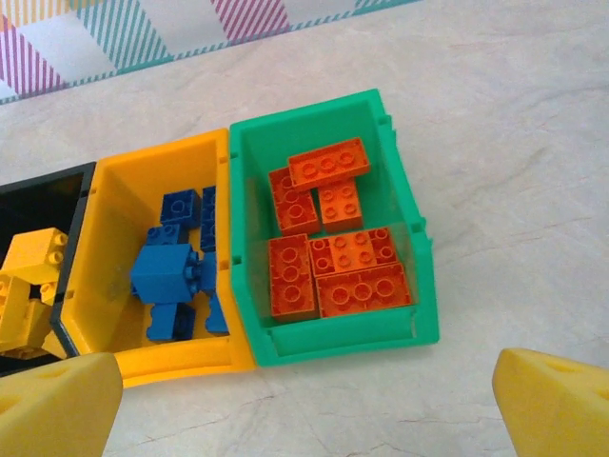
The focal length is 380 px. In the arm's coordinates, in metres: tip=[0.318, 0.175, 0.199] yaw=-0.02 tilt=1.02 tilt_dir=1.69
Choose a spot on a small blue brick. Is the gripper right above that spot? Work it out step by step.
Small blue brick: pixel (181, 208)
Where the gripper would land: (368, 422)
Offset right in the image: about -0.153 m
Offset up in the image: about 0.177 m
Image right, in the arm's axes = (cos(yaw), sin(yaw)) = (cos(-0.02), sin(-0.02)) = (1.000, -0.020)
Image up, in the arm's axes = (-sin(yaw), cos(yaw)) = (0.020, 1.000)
Move = offset right * image right + offset up * image up = -0.153 * (1.000, -0.020) + 0.177 * (0.020, 1.000) = (-0.149, 0.180) m
New position = tip + move = (0.318, 0.175) + (-0.149, 0.180) = (0.169, 0.355) m
Distance to move = sqrt((-0.149)^2 + 0.180^2) = 0.234 m
Lined up (within 0.02 m)? 0.234 >= 0.02, so no
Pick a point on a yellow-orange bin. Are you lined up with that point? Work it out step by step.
Yellow-orange bin: pixel (105, 319)
Where the gripper would land: (368, 422)
Offset right in the image: about -0.182 m
Offset up in the image: about 0.067 m
Image right, in the arm's axes = (cos(yaw), sin(yaw)) = (cos(-0.02), sin(-0.02)) = (1.000, -0.020)
Image up, in the arm's axes = (-sin(yaw), cos(yaw)) = (0.020, 1.000)
Move = offset right * image right + offset up * image up = -0.182 * (1.000, -0.020) + 0.067 * (0.020, 1.000) = (-0.181, 0.071) m
New position = tip + move = (0.318, 0.175) + (-0.181, 0.071) = (0.137, 0.246) m
Distance to move = sqrt((-0.181)^2 + 0.071^2) = 0.194 m
Lined up (within 0.02 m)? 0.194 >= 0.02, so no
